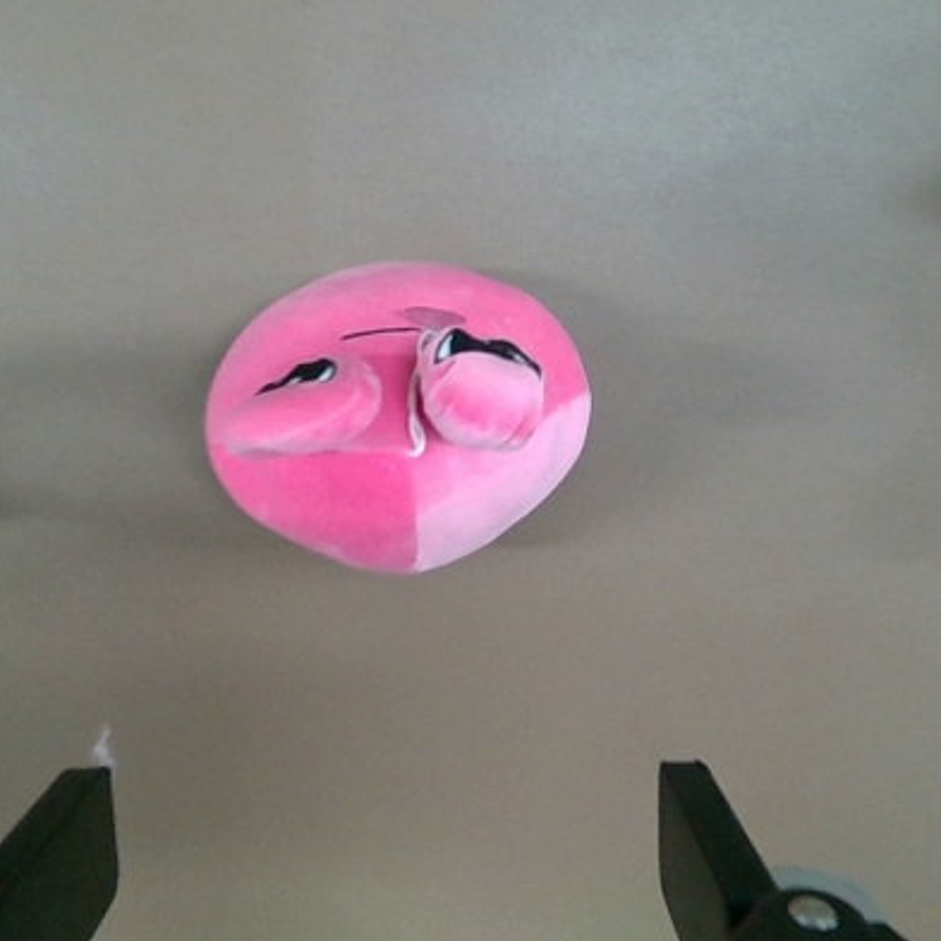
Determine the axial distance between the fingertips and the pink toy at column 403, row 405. roughly 217 millimeters
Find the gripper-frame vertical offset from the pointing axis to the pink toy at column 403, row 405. up 50 millimeters
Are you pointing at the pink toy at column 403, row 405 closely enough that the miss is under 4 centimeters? no
